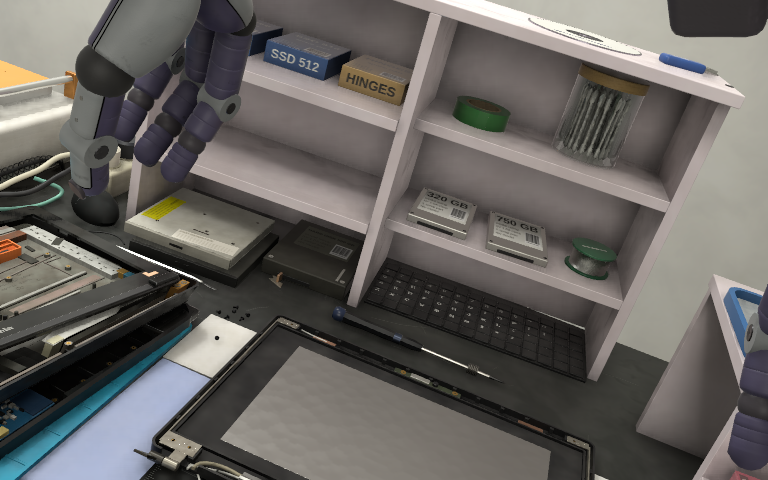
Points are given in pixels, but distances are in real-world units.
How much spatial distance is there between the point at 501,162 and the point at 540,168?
0.132 meters

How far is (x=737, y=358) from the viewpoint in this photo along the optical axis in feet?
1.743

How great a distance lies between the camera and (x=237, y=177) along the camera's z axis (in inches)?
30.70

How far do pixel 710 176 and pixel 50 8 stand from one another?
6.034 ft

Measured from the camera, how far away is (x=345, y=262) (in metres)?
0.853

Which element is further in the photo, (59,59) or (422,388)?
(59,59)

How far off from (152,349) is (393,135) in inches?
15.67

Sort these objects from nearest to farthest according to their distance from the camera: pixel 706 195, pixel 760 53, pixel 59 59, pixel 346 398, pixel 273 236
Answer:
1. pixel 346 398
2. pixel 273 236
3. pixel 760 53
4. pixel 706 195
5. pixel 59 59

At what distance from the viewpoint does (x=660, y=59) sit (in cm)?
70.5

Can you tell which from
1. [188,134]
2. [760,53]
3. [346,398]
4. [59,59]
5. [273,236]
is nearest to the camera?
[188,134]

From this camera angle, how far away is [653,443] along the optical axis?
0.725m

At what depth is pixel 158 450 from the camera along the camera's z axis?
0.528 m

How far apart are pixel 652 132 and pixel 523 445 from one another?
0.386m

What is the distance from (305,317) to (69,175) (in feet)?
1.269

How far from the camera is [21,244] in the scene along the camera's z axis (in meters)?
0.721

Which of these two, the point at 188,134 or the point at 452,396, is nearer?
the point at 188,134

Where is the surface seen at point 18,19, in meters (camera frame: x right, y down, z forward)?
(-1.071, -0.646, 2.086)

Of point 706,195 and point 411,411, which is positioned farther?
point 706,195

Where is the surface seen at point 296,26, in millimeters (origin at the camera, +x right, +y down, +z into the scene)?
(-105, -257, 856)

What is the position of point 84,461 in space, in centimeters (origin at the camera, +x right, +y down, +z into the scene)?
(-21.6, 16.0, 51.4)

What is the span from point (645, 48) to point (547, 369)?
1097mm

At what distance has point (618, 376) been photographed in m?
0.825

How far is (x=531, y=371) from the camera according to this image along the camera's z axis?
78.5 centimetres
